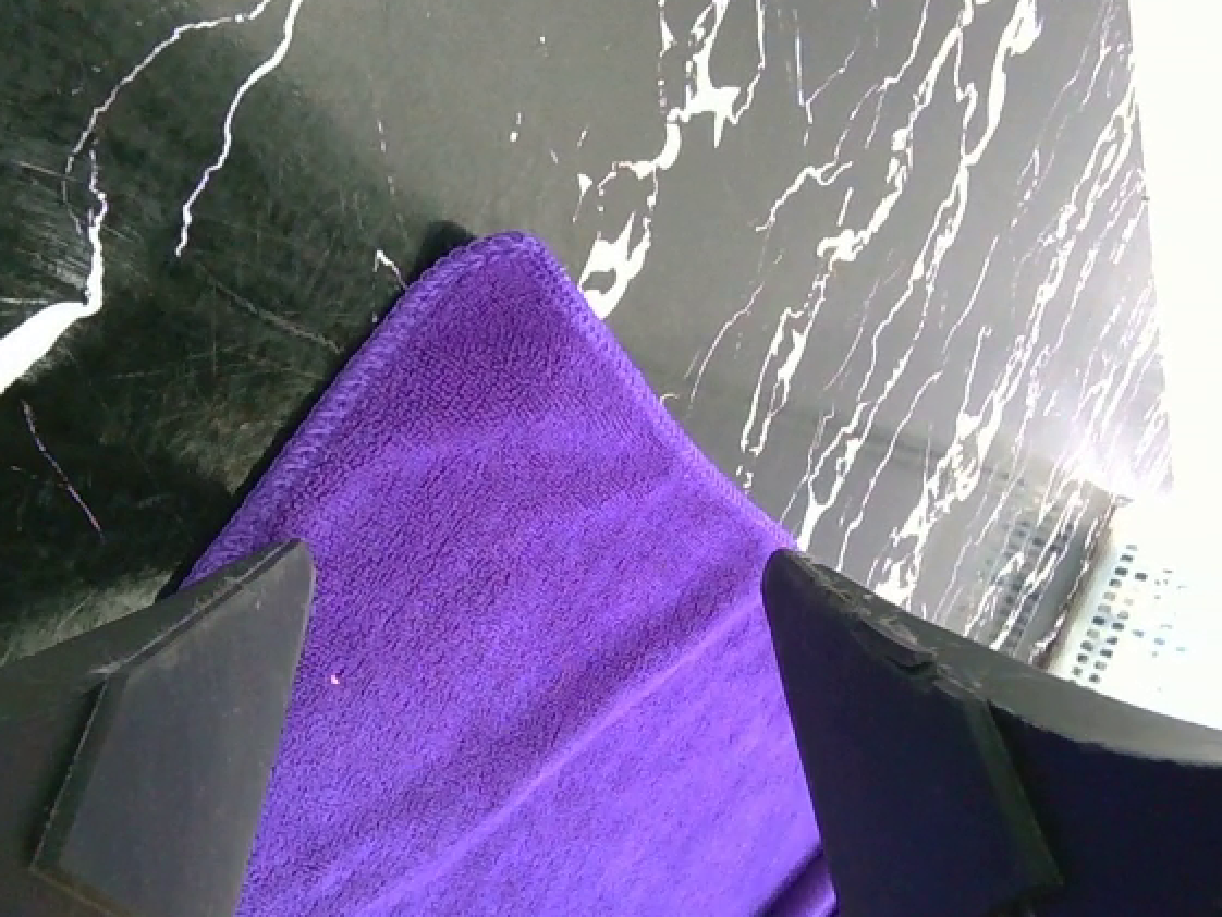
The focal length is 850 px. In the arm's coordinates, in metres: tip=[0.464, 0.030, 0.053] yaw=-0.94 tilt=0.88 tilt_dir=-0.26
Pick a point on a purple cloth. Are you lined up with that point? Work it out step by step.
Purple cloth: at (536, 772)
Going straight down, the gripper lands at: (404, 505)
Gap right in the picture: about 0.040 m
Gap up in the picture: about -0.092 m
Picture right, in the arm's axes = (cos(yaw), sin(yaw)) = (cos(-0.94), sin(-0.94)) = (0.590, -0.808)
Picture up, in the arm's axes = (-sin(yaw), cos(yaw)) = (0.808, 0.590)
Move = gap right * picture right + gap up * picture up = 0.040 * (0.590, -0.808) + (-0.092) * (0.808, 0.590) = (-0.051, -0.087) m
Goal = tip + move = (0.464, 0.030) + (-0.051, -0.087) = (0.413, -0.057) m
Length of the move = sqrt((-0.051)^2 + (-0.087)^2) = 0.101 m
Lined up (within 0.02 m)? 0.101 >= 0.02, so no
